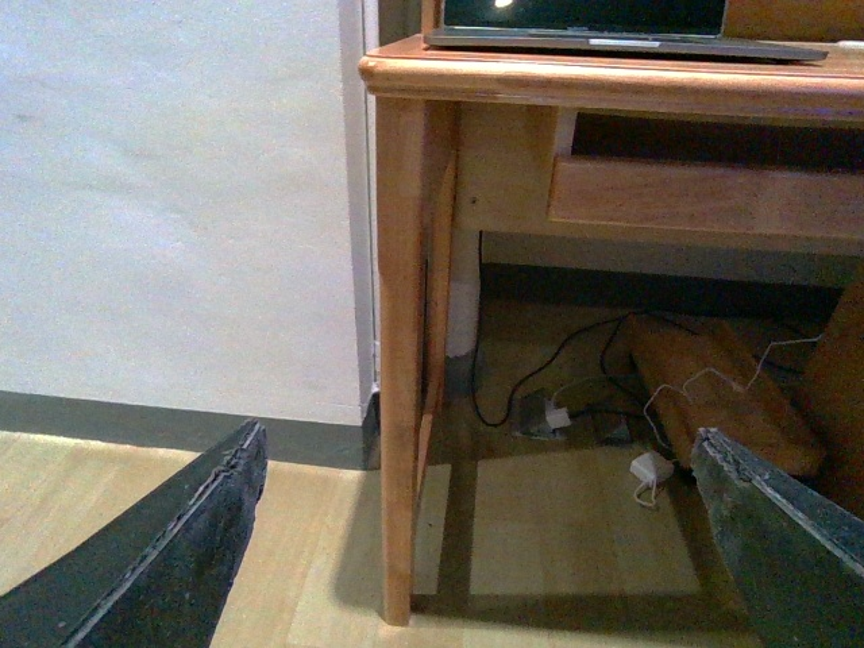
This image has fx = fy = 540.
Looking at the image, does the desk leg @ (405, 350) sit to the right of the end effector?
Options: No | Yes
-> No
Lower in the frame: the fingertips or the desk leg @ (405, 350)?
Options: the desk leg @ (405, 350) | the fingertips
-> the fingertips
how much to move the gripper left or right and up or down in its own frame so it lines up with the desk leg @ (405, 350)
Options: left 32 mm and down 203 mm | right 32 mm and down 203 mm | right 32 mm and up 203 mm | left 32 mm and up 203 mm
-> left 32 mm and down 203 mm
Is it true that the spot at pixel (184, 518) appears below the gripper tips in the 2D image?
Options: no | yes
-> yes
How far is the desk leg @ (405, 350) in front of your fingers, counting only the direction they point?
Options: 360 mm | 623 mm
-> 360 mm
